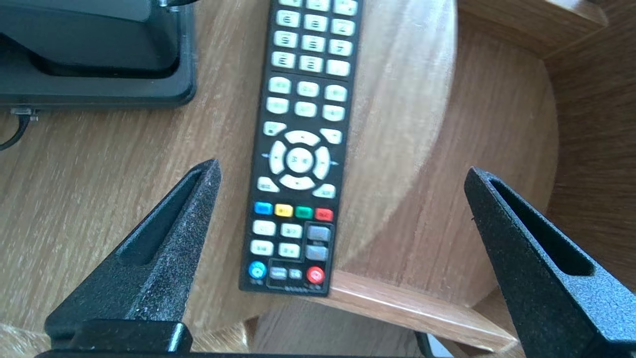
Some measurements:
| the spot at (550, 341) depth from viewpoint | 3 in |
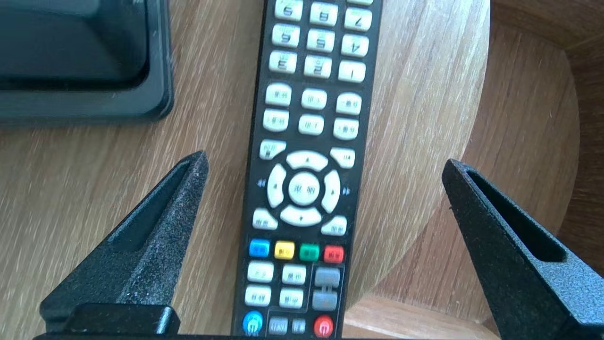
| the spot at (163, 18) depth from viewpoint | 4 in |
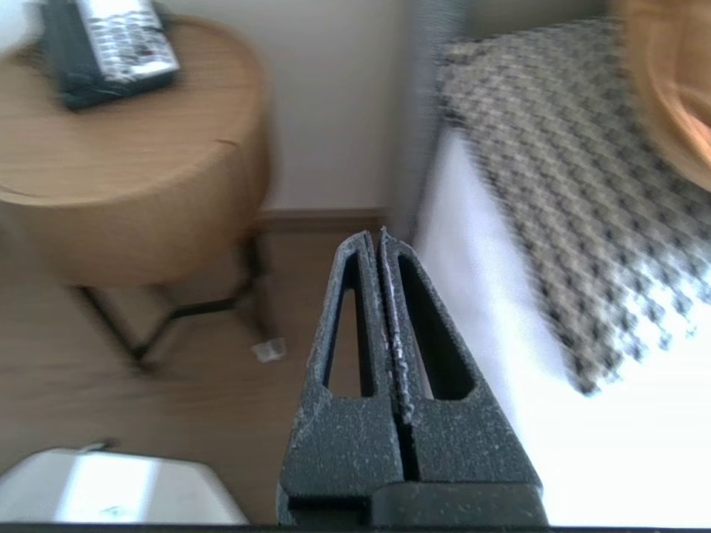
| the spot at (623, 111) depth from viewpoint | 16 in |
